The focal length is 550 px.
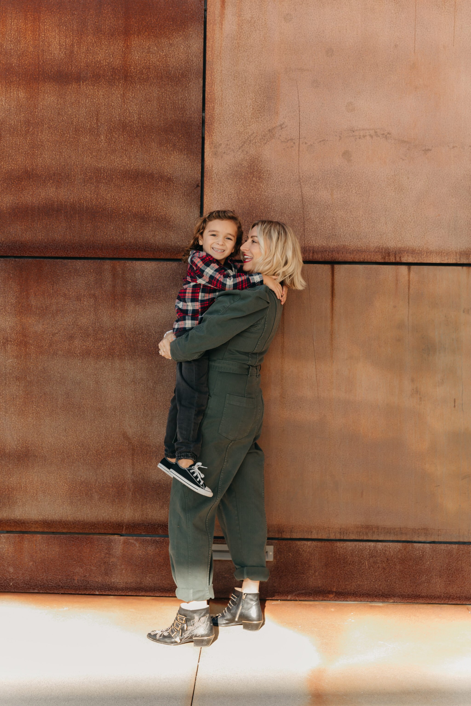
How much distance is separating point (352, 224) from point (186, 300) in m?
1.18

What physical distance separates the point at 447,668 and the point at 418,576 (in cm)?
78

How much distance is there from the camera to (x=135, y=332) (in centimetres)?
337

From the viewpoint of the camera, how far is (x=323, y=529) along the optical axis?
10.9 feet

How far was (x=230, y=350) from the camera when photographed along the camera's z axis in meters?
2.80

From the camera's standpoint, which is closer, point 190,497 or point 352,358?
point 190,497

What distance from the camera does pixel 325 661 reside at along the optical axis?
2576mm

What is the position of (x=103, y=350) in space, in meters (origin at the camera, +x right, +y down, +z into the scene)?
(-0.81, -0.02, 3.38)

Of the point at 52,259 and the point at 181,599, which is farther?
the point at 52,259

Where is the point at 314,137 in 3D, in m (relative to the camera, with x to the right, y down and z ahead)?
(0.48, -1.31, 3.33)

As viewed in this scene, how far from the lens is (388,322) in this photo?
3338mm

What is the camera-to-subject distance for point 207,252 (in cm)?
291

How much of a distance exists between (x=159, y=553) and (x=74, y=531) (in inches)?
21.5

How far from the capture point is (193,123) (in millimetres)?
3367

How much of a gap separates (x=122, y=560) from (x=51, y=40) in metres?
3.23

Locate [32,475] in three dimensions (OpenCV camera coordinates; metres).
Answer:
(-1.25, 0.76, 3.38)

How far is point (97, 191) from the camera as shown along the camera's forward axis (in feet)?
11.1

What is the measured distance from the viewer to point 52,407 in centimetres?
338

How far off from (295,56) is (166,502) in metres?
2.82

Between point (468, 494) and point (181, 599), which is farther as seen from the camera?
point (468, 494)

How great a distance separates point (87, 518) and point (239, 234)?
1941 mm
